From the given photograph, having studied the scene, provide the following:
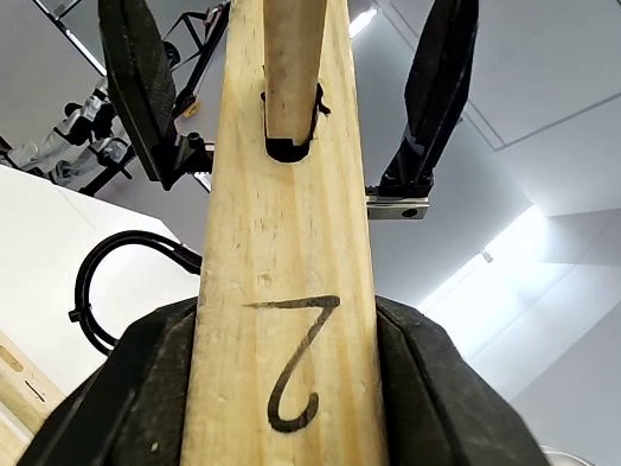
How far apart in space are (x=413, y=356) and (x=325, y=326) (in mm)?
19

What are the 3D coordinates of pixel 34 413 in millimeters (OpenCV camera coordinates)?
(-235, 153, 282)

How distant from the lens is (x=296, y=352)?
74 mm

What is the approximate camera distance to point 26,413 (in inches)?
11.05

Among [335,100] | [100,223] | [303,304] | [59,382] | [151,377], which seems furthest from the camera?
[100,223]

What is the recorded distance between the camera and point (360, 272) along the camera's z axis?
87 mm

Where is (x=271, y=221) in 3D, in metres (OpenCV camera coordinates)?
(-0.010, -0.003, 0.090)

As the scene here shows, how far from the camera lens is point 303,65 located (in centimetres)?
8.5

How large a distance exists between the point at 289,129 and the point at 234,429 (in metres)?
0.072

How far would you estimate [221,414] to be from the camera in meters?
0.067

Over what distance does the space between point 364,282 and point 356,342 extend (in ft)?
0.052

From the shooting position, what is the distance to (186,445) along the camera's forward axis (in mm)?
63

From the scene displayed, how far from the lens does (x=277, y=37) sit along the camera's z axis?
82mm

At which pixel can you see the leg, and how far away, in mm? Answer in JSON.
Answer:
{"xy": [277, 263], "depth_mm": 85}

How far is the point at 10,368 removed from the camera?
0.961 feet

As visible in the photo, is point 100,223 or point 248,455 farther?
point 100,223

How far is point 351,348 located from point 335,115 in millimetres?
66
